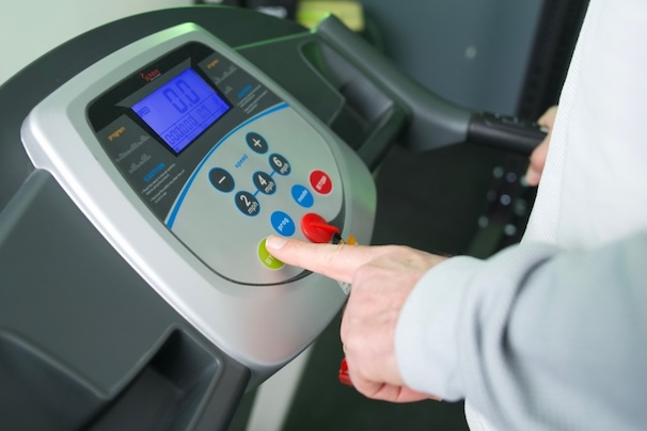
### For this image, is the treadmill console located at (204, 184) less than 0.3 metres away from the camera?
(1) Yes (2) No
2

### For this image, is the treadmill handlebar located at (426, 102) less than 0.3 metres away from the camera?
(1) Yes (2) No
2

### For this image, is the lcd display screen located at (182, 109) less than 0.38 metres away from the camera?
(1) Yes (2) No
2

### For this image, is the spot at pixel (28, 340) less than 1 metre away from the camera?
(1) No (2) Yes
2

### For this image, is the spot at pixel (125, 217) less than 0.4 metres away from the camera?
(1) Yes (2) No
2

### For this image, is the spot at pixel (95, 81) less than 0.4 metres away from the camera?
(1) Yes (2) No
2

